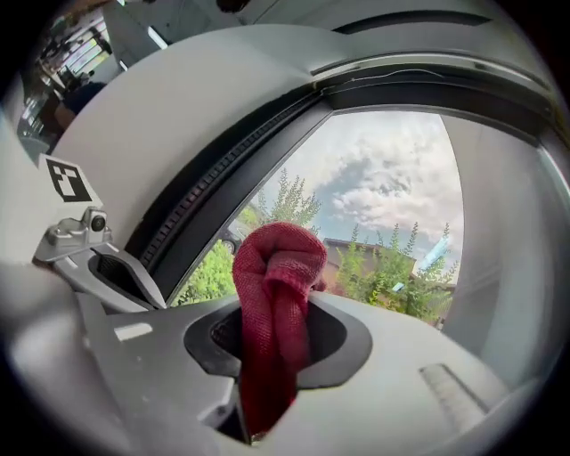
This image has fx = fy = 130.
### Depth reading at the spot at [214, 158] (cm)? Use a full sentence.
From where the picture was taken, the spot at [214, 158] is about 22.6 centimetres away.

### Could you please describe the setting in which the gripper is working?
Indoors, beside a window

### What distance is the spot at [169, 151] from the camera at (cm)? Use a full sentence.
From the lens, the spot at [169, 151] is about 18.6 centimetres away.

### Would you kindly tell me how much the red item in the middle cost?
Sorry, the photo can't tell

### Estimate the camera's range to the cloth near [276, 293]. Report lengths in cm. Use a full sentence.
The range from the camera to the cloth near [276, 293] is 7.7 centimetres.

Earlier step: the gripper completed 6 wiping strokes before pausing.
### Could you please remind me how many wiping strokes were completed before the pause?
The gripper completed 6 wiping strokes before pausing.

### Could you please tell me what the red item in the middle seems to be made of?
Soft woven fabric

